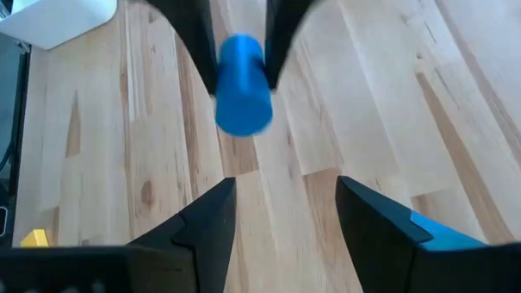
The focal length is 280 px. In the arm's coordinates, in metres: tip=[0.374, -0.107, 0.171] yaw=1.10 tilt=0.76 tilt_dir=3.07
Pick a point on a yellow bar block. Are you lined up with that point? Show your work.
Yellow bar block: pixel (34, 240)
Where the gripper would land if lowered vertically: (338, 215)
Error right in the picture: about -0.406 m
Error up in the picture: about -0.025 m
Picture right, in the arm's axes = (cos(yaw), sin(yaw)) = (cos(1.10), sin(1.10)) = (0.454, 0.891)
Picture up, in the arm's axes = (-sin(yaw), cos(yaw)) = (-0.891, 0.454)
Move = error right * picture right + error up * picture up = -0.406 * (0.454, 0.891) + (-0.025) * (-0.891, 0.454) = (-0.162, -0.373) m
Goal = tip + move = (0.374, -0.107) + (-0.162, -0.373) = (0.212, -0.480) m
Distance to move = sqrt((-0.162)^2 + (-0.373)^2) = 0.407 m
Lined up (within 0.02 m)? 0.407 >= 0.02, so no
